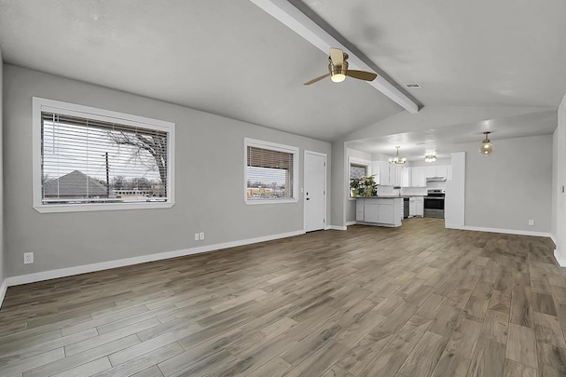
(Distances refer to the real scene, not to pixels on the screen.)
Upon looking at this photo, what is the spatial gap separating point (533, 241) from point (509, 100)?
3.39 meters

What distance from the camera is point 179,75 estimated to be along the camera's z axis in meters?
3.58

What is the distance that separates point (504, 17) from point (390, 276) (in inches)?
114

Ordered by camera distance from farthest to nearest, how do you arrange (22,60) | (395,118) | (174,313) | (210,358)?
(395,118)
(22,60)
(174,313)
(210,358)

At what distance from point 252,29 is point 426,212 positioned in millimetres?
10031

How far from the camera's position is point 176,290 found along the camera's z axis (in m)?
2.89

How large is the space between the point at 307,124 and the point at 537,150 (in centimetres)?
563

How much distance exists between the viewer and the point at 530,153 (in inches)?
253

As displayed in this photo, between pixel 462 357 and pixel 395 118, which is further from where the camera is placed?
pixel 395 118

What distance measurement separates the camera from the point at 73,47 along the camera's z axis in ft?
9.35

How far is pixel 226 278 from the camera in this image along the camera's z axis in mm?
3261

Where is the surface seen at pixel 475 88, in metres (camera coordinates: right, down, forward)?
(2.97, -1.54, 4.10)

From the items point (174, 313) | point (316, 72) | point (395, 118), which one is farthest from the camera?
point (395, 118)

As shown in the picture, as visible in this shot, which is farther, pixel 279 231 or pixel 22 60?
pixel 279 231

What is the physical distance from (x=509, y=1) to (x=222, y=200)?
175 inches

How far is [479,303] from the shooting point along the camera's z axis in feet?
8.45

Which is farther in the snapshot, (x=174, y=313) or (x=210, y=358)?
(x=174, y=313)

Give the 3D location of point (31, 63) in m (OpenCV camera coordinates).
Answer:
(-2.83, -1.40, 3.00)

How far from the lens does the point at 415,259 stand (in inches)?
165

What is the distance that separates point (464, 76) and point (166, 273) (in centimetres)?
493

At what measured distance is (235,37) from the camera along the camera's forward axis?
3040 mm

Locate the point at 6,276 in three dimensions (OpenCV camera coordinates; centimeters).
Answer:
(-306, 98, 293)

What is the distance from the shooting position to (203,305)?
252 centimetres
